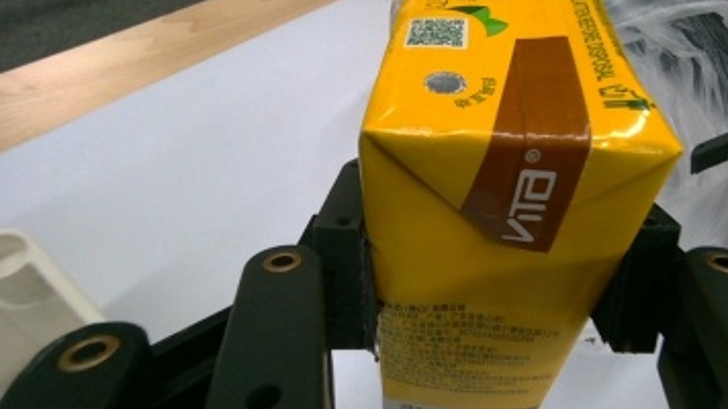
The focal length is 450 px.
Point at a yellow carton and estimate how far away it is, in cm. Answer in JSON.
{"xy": [520, 148], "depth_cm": 6.1}
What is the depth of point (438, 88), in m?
0.067
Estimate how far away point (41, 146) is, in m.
0.258
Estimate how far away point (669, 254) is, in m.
0.076
